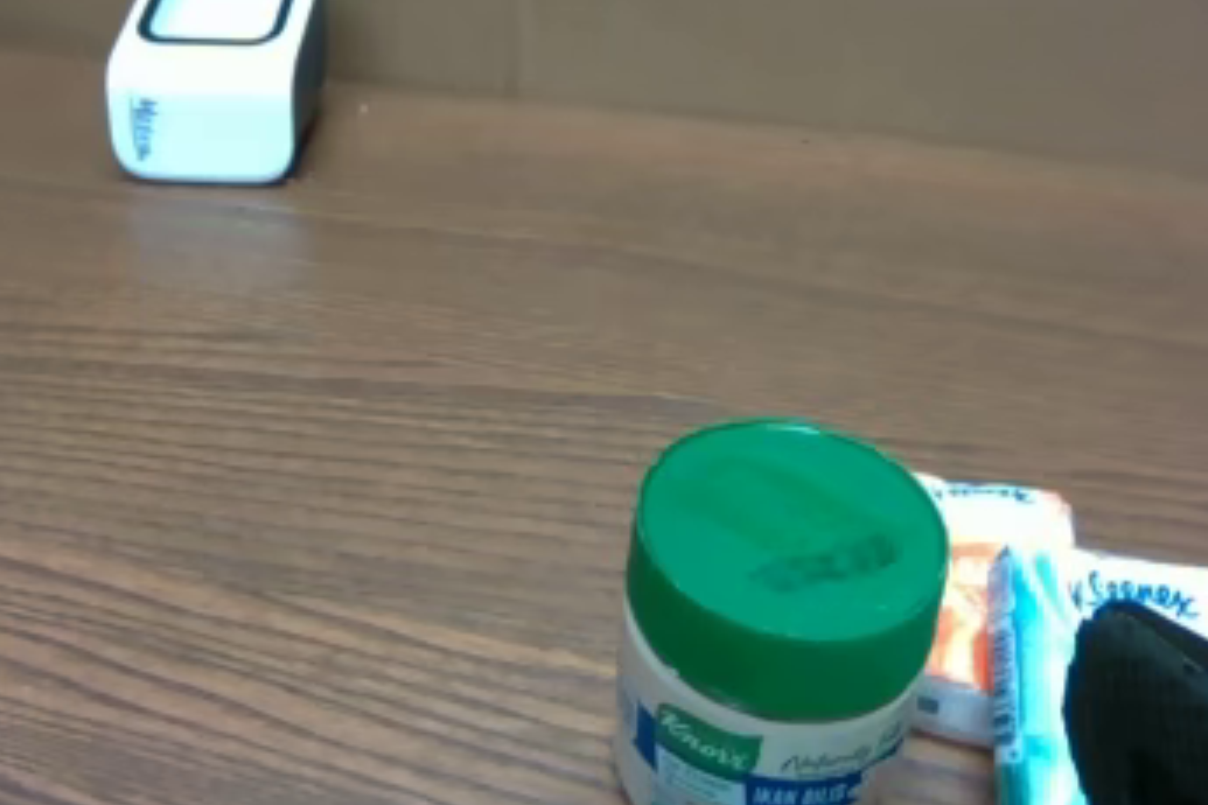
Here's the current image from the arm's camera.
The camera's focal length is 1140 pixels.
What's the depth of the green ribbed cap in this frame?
0.230 m
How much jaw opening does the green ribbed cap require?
0.061 m
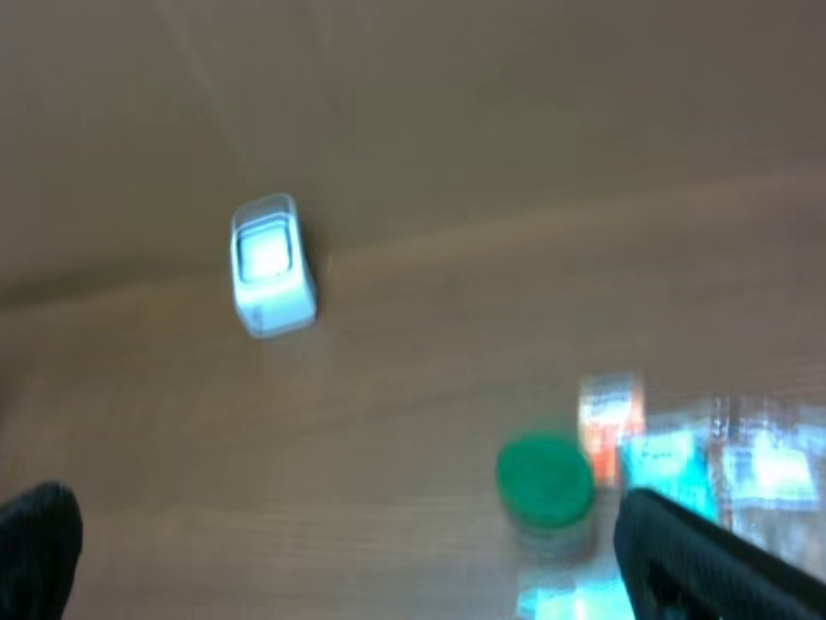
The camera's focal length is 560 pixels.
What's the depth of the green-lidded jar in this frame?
0.378 m
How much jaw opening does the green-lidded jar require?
0.059 m
